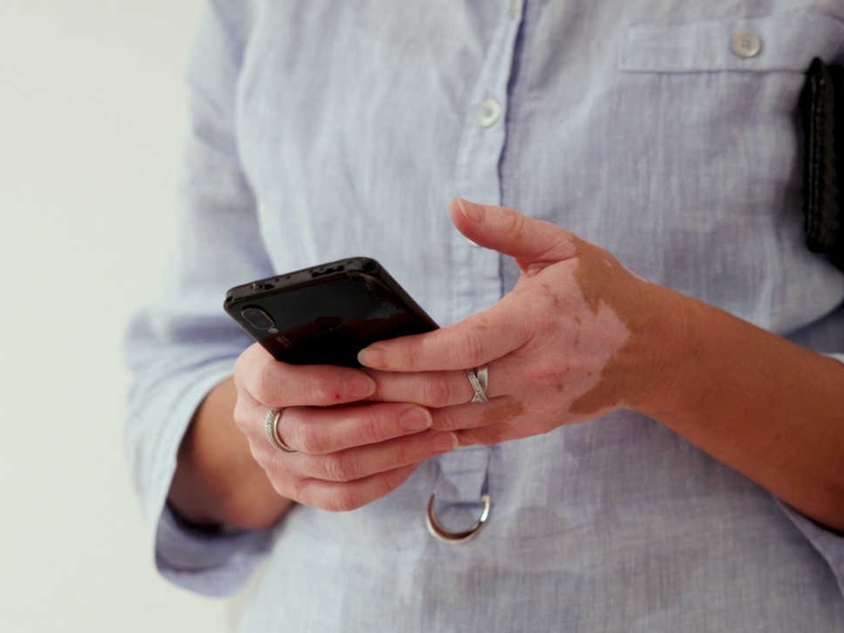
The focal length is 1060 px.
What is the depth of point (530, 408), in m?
0.47
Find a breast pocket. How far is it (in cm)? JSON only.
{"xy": [732, 45], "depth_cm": 54.9}
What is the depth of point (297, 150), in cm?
60.8
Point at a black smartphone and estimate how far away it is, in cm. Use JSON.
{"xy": [326, 311], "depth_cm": 43.5}
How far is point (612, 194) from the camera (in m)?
0.54
